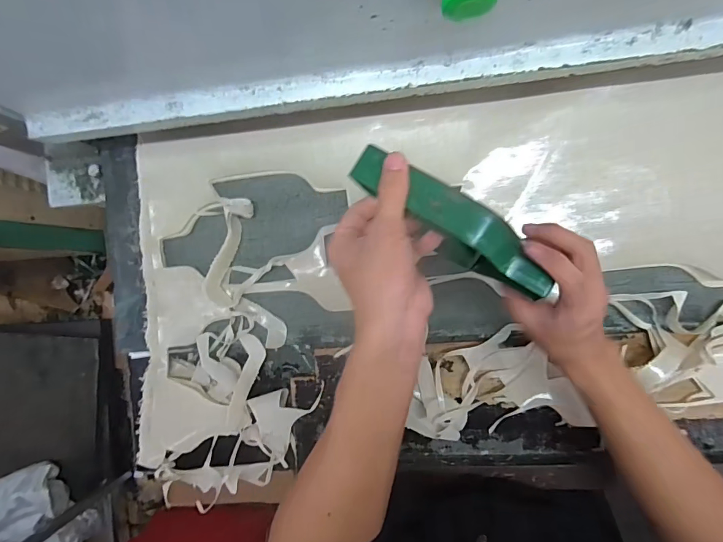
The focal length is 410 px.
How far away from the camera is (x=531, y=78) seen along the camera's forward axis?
0.410 metres

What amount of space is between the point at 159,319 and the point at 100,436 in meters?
1.526

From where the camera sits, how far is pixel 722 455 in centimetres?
47.6

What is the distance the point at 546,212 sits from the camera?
49.3 cm

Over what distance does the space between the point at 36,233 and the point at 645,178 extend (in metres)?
1.581

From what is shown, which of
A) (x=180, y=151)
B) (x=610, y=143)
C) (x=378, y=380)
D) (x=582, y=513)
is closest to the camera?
(x=378, y=380)

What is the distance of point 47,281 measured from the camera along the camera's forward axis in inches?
70.25

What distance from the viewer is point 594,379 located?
14.76 inches

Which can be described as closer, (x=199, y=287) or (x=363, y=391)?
(x=363, y=391)

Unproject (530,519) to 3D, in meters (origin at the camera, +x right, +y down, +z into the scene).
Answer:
(0.157, 0.231, 0.382)

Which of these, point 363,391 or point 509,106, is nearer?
point 363,391

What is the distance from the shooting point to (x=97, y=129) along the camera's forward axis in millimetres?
464

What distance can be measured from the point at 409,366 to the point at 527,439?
288 mm

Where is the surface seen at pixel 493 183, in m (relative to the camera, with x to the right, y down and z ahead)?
(0.160, -0.107, 0.499)

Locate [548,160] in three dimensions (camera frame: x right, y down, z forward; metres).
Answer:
(0.222, -0.132, 0.490)

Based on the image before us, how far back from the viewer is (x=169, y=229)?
1.819 feet

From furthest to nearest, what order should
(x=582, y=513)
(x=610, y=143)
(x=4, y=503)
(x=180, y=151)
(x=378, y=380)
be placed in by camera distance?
(x=4, y=503), (x=180, y=151), (x=610, y=143), (x=582, y=513), (x=378, y=380)

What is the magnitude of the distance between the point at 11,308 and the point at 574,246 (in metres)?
2.323

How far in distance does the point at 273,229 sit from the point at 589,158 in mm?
400

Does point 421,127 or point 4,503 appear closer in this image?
point 421,127

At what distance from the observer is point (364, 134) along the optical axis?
52.0 centimetres

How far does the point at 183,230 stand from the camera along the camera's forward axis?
0.553 metres

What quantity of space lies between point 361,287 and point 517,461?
333 millimetres
